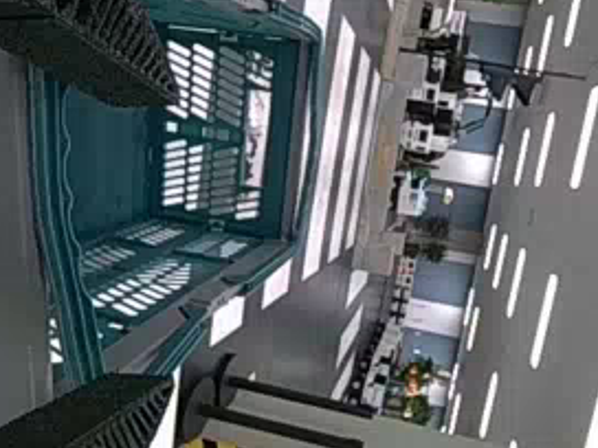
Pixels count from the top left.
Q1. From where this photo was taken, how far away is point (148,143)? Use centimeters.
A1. 47.5 cm

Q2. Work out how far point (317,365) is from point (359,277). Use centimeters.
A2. 236.3 cm

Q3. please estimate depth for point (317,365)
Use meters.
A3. 5.603 m

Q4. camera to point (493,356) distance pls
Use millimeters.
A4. 8747 mm

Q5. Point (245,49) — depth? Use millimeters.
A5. 431 mm

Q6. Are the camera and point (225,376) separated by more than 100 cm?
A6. Yes

